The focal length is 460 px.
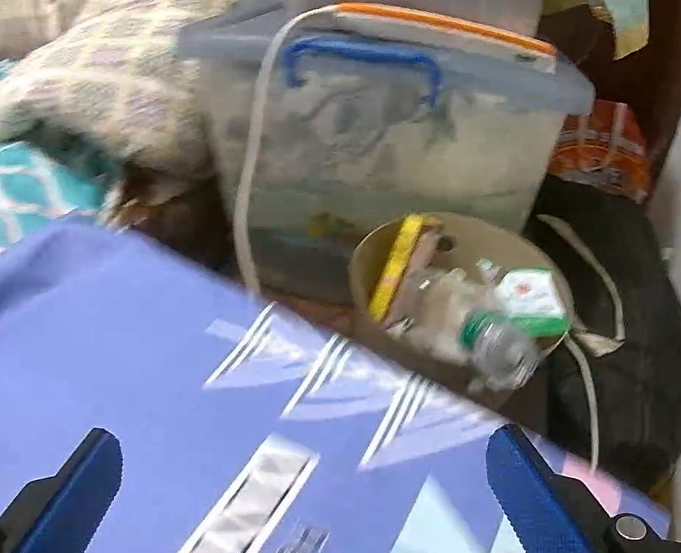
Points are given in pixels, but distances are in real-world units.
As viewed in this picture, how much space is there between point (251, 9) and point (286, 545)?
2.086 ft

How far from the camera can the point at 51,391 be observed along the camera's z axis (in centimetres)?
28.6

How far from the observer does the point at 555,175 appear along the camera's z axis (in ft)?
3.572

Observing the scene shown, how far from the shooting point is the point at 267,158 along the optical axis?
20.85 inches

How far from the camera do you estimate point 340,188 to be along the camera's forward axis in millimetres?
533

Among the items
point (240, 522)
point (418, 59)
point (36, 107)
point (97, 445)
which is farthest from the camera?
point (36, 107)

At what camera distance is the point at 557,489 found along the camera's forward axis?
0.081 m

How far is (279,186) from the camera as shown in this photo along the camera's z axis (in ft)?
1.820

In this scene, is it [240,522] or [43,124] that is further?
[43,124]

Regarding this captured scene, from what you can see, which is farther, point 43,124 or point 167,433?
point 43,124

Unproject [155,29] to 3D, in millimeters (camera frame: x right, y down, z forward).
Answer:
(-247, -348, 530)

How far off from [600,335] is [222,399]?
0.623 meters

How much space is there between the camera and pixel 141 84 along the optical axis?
509 millimetres

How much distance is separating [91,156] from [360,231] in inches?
17.22

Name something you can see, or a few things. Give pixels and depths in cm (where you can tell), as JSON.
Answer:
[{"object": "blue handle", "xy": [371, 54], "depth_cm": 38.6}, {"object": "green-and-white packet", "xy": [530, 294], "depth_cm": 40.9}, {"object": "purple cloth", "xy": [94, 405], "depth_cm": 28.0}, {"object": "round beige bin", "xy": [460, 223], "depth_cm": 50.0}, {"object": "white cable", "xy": [248, 166]}, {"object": "clear plastic bottle", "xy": [476, 330]}]

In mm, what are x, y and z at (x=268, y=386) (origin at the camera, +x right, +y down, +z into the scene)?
(-48, 74, 300)

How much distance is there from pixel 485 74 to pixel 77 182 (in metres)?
0.550

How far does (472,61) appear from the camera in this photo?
38.5 cm
